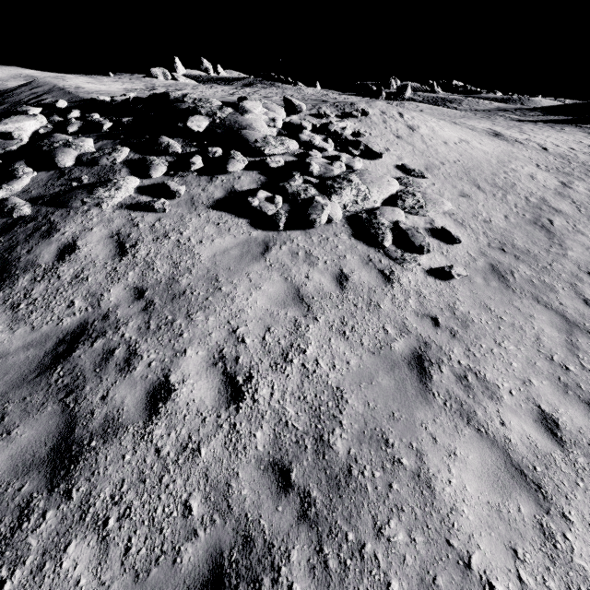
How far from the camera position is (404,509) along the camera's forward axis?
3.43 metres

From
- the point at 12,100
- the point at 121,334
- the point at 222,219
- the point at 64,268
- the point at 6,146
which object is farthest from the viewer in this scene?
the point at 12,100

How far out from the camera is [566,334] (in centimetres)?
599

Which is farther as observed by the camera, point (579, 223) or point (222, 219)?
point (579, 223)

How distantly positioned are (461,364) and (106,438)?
18.3 feet

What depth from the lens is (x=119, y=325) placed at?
5.11 m

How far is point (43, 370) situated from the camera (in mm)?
4457

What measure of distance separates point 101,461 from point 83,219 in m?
5.62

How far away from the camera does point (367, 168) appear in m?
10.4

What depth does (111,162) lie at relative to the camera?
863cm

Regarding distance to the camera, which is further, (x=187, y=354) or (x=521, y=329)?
(x=521, y=329)

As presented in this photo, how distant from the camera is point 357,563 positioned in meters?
3.05

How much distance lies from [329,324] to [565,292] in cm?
603

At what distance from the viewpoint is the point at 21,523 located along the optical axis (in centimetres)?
314

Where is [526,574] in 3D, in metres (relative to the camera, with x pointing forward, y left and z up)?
(3.06, -2.41, -2.90)

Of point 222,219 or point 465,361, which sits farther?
point 222,219

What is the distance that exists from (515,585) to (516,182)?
538 inches

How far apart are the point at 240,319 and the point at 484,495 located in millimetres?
4248

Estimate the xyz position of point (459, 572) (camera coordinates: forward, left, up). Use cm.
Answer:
(301, -168, -284)

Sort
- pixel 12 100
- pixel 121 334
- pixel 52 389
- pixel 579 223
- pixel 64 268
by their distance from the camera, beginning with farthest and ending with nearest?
1. pixel 12 100
2. pixel 579 223
3. pixel 64 268
4. pixel 121 334
5. pixel 52 389

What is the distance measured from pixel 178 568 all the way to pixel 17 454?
2.45 metres

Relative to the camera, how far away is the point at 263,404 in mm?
4324

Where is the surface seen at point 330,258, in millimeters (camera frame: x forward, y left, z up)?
(6918, -832, 854)
